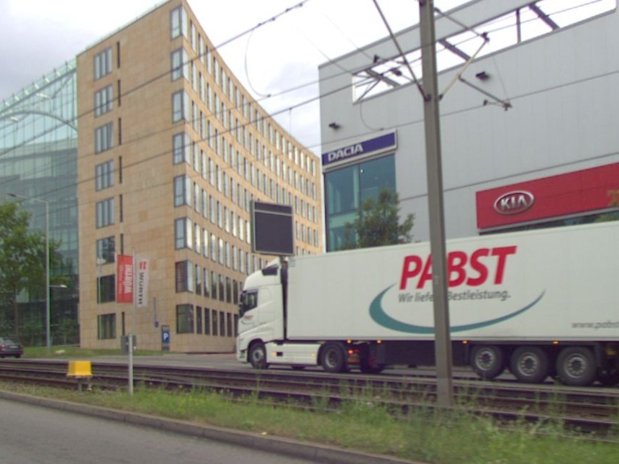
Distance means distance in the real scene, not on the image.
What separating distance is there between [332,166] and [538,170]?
14655 mm

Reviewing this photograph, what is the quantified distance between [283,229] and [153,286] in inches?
1130

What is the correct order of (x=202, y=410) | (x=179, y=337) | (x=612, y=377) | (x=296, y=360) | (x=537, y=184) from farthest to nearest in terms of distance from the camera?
(x=179, y=337) → (x=537, y=184) → (x=296, y=360) → (x=612, y=377) → (x=202, y=410)

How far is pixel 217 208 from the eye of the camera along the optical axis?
226ft

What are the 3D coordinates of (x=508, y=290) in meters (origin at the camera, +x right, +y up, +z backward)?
(5.38, -1.54, -19.41)

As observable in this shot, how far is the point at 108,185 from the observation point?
220 ft

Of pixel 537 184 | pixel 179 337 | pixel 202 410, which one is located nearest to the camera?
pixel 202 410

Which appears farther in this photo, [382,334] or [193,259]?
[193,259]

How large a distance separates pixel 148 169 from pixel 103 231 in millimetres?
8429

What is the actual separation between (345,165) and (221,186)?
1022 inches

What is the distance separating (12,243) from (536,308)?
147 ft

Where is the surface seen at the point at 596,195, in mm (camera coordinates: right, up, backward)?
(13915, 1697, -35312)

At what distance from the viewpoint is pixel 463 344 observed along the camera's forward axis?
65.7 feet

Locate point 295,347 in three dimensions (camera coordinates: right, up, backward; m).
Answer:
(-0.49, -3.92, -24.76)

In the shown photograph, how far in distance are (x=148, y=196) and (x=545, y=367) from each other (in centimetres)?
4684

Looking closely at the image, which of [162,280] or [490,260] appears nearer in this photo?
[490,260]

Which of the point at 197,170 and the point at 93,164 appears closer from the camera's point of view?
the point at 197,170

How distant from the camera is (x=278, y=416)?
29.8 feet

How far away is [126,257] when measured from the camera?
63695 mm

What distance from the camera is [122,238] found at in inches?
2547

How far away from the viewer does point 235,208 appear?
75930mm

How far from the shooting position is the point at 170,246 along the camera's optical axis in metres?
59.3

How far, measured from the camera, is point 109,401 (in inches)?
439
